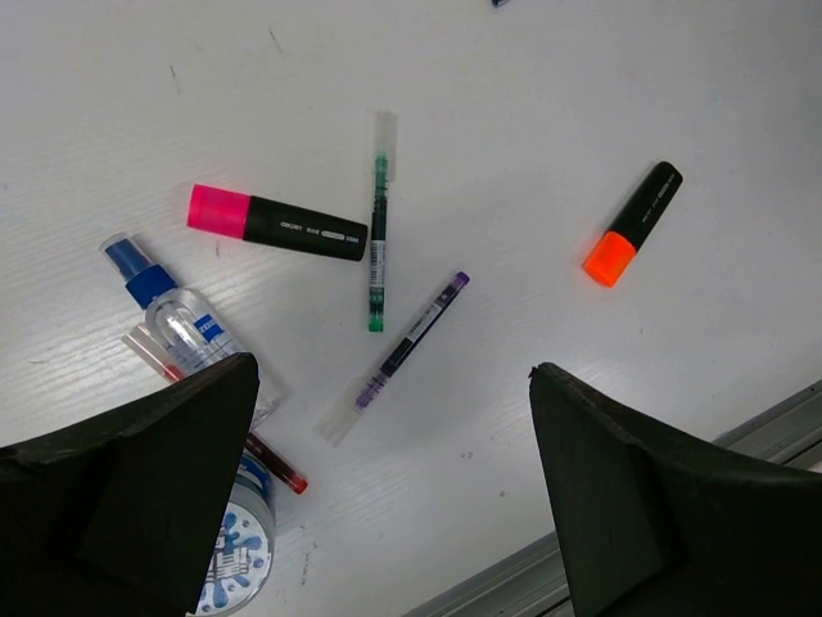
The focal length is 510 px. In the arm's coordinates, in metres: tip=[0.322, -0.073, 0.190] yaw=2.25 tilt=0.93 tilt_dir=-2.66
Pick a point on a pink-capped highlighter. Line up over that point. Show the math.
Pink-capped highlighter: at (226, 212)
Spot straight below the gripper: (330, 343)
Offset right in the picture ≈ -0.062 m
Offset up in the picture ≈ 0.076 m
Picture right, in the arm's axes = (cos(yaw), sin(yaw)) = (cos(2.25), sin(2.25)) = (-0.628, 0.778)
Picture up, in the arm's axes = (-sin(yaw), cos(yaw)) = (-0.778, -0.628)
Move = offset right · picture right + offset up · picture up = -0.062 · (-0.628, 0.778) + 0.076 · (-0.778, -0.628) = (-0.020, -0.096) m
Target = tip + move = (0.322, -0.073) + (-0.020, -0.096) = (0.302, -0.169) m
Length of the move = √((-0.020)² + (-0.096)²) = 0.098 m
Lined up to begin with (within 0.02 m)? 0.098 ≥ 0.02, so no
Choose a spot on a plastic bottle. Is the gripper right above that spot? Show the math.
Plastic bottle: at (181, 320)
Spot straight below the gripper: (330, 343)
Offset right in the picture ≈ -0.084 m
Offset up in the picture ≈ 0.014 m
Picture right, in the arm's axes = (cos(yaw), sin(yaw)) = (cos(2.25), sin(2.25)) = (-0.628, 0.778)
Picture up, in the arm's axes = (-sin(yaw), cos(yaw)) = (-0.778, -0.628)
Move = offset right · picture right + offset up · picture up = -0.084 · (-0.628, 0.778) + 0.014 · (-0.778, -0.628) = (0.042, -0.074) m
Target = tip + move = (0.322, -0.073) + (0.042, -0.074) = (0.364, -0.147) m
Length of the move = √(0.042² + (-0.074)²) = 0.085 m
Lined up (within 0.02 m)? 0.085 ≥ 0.02, so no
